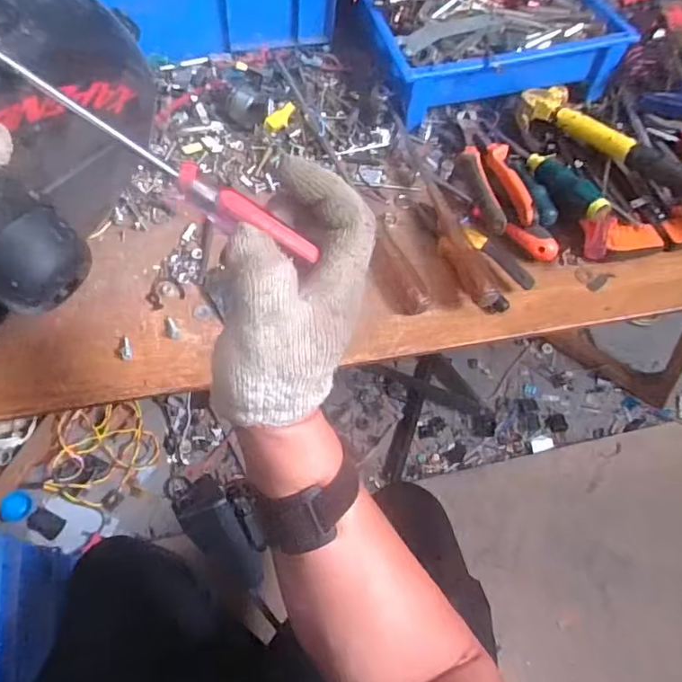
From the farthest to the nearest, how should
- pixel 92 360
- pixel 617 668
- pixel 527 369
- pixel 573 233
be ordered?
pixel 527 369 → pixel 617 668 → pixel 573 233 → pixel 92 360

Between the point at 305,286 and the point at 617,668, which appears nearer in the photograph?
the point at 305,286

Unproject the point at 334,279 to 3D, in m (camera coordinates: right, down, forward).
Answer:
(-0.003, -0.031, 0.277)

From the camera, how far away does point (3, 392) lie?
0.50m

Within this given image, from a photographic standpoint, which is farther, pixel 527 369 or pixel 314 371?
pixel 527 369

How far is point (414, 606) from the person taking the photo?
34.4 cm

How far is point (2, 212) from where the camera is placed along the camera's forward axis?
0.33 m

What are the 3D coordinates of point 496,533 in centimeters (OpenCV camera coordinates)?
(34.0, 42.1, 122.8)

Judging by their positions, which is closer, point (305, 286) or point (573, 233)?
point (305, 286)

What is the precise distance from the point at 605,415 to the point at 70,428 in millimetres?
1301

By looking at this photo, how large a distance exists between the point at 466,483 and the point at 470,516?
7.0 centimetres

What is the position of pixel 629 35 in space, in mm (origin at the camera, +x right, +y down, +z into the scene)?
(354, -376, 686)

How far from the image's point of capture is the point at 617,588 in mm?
1185

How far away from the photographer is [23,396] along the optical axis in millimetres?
499

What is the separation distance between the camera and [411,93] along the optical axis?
0.65 metres

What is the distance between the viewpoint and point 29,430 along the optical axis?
1.18m

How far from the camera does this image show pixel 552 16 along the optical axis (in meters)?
0.71

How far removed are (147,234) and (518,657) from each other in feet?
3.67

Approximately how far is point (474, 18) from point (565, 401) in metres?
1.05

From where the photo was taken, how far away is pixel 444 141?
2.252 feet

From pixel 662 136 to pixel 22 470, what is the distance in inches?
50.23

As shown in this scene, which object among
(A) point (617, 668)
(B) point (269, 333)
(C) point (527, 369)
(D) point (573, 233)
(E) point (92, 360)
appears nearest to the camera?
(B) point (269, 333)

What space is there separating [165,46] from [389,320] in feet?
1.54
